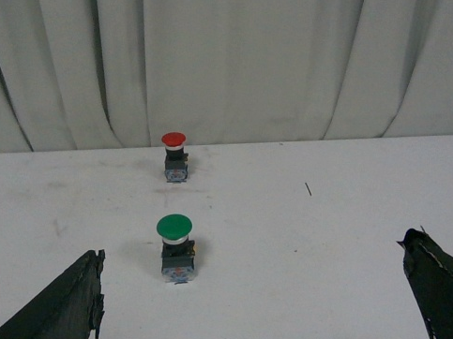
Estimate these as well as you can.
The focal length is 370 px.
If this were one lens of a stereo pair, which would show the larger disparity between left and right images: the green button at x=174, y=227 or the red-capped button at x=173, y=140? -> The green button
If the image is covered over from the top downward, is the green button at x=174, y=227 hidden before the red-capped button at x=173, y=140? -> No
